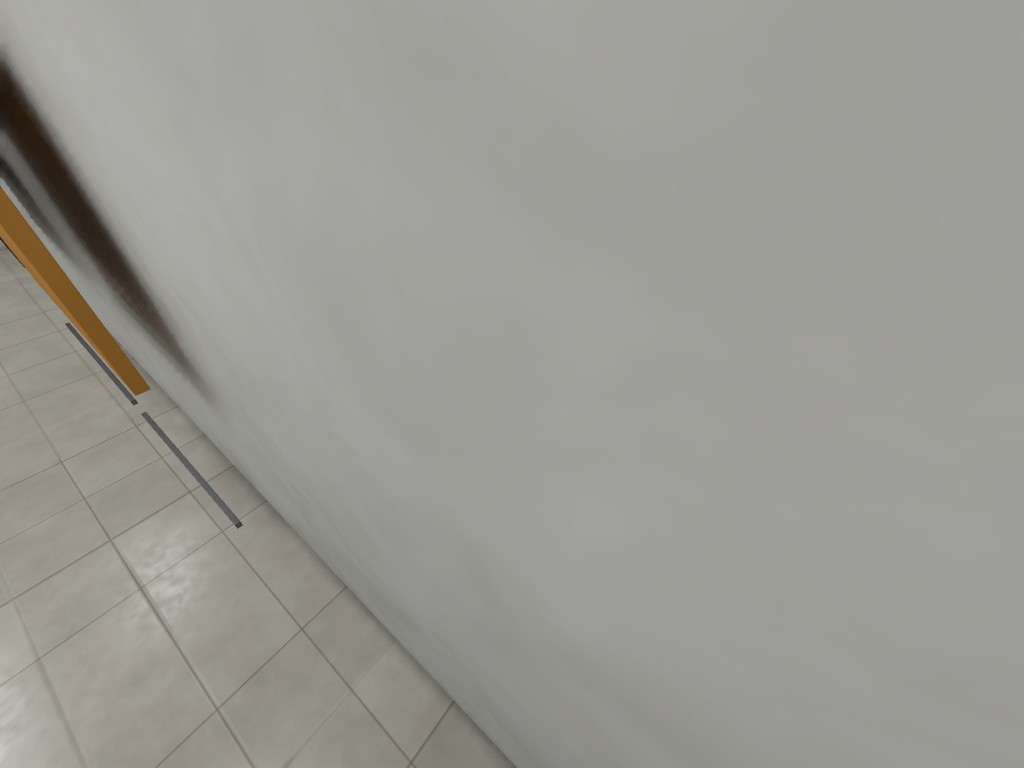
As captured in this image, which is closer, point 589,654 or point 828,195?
point 828,195

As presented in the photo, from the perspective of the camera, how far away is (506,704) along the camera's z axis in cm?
86.8

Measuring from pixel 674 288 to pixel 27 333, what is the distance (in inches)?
154.95

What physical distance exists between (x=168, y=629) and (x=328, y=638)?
1.908 feet

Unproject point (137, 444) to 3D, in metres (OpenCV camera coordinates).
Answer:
(-1.903, 0.307, 2.008)

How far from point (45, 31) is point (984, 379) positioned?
0.930 metres

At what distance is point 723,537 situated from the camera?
23.3 centimetres

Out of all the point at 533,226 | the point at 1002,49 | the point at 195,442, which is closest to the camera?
the point at 1002,49

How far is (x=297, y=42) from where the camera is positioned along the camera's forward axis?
24.0 centimetres

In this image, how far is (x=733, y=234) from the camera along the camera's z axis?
0.496 ft

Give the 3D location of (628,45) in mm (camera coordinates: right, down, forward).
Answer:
(42, -121, 141)

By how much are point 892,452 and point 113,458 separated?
2780 mm

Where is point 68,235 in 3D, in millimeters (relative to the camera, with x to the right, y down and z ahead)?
(-1531, -512, 1364)

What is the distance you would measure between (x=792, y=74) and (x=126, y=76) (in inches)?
24.21

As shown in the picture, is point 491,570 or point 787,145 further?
point 491,570

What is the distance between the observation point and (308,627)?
1.505 metres

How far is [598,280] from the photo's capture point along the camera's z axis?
197 mm

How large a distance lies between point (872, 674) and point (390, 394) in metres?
0.409

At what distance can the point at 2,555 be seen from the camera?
1.585 m

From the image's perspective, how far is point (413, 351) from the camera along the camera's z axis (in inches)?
13.46

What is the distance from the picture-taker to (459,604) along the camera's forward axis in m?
0.679

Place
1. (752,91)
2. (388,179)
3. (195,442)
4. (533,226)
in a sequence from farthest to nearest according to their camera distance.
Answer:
(195,442) > (388,179) > (533,226) > (752,91)
